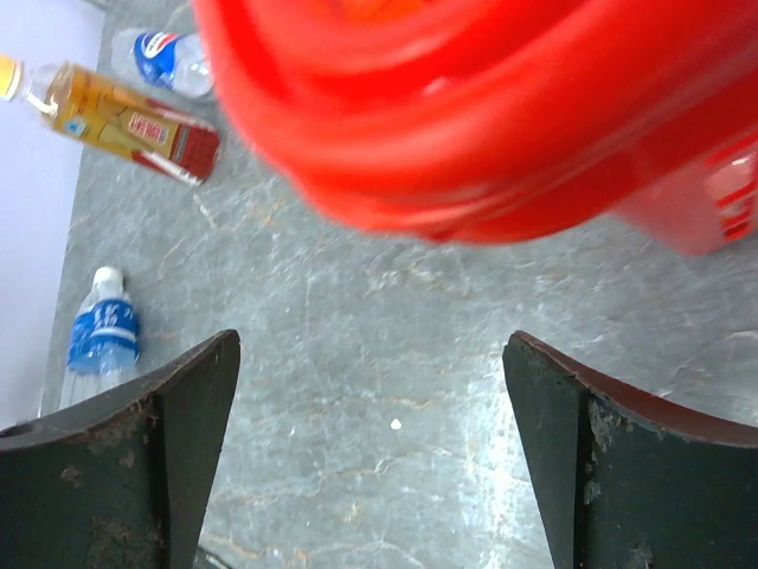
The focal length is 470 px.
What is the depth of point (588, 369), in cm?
11.0
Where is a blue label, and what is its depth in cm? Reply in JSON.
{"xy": [154, 48], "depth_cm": 47.3}
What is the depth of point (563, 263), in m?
0.257
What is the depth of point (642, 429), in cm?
7.4
